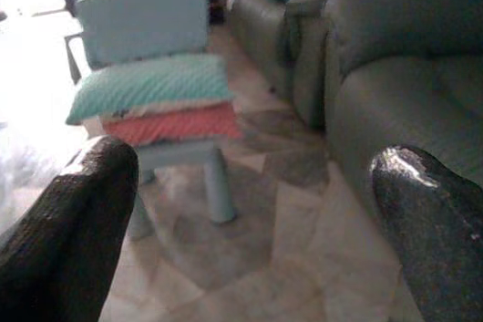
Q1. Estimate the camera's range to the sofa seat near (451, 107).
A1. roughly 83 centimetres

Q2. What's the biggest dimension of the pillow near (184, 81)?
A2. roughly 40 centimetres

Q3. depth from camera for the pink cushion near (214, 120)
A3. roughly 102 centimetres

